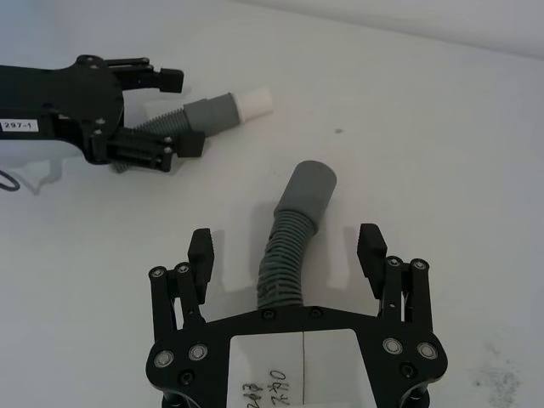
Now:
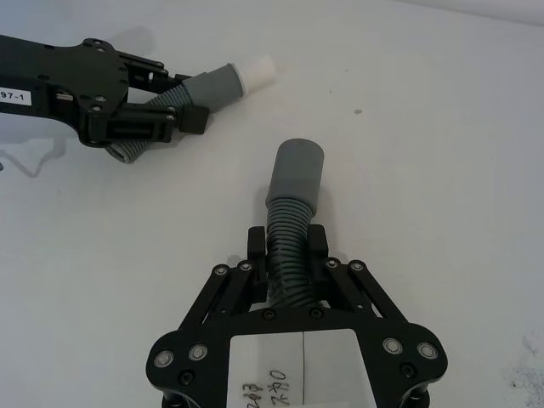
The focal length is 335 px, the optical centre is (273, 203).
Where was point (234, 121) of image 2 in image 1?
[227, 144]
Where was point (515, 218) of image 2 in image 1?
[480, 234]
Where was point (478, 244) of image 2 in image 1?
[448, 257]
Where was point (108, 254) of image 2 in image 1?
[109, 268]
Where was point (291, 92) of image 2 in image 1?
[281, 117]
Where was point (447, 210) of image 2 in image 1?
[421, 226]
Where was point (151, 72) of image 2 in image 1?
moved
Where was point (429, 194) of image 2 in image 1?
[405, 212]
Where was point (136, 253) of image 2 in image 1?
[136, 267]
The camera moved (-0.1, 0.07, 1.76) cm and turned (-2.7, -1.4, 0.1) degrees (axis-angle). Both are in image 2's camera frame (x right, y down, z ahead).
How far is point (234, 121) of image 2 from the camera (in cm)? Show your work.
Match in image 1: (227, 144)
Lens distortion: small
Corrected for the turn = (227, 144) rotated by (2.7, 1.4, -0.1) degrees = (235, 128)
Disparity in y = 128 − 121 = 7 px, too small to triangulate
Estimated depth ≈ 23.1 cm
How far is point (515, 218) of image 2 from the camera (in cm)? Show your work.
Match in image 1: (480, 234)
Lens distortion: small
Corrected for the turn = (480, 234) rotated by (2.7, 1.4, -0.1) degrees = (491, 218)
Disparity in x = 491 − 515 = -24 px
Pixels from centre = 491 − 273 = 218 px
Depth = (focal length × move right − pixels from centre × move ahead) ÷ disparity = (335 × (-0.1) − 218 × 1.76) ÷ (-24) = (-33.5 − 383.68) ÷ (-24) = -417.18 ÷ (-24) = 17.4 cm
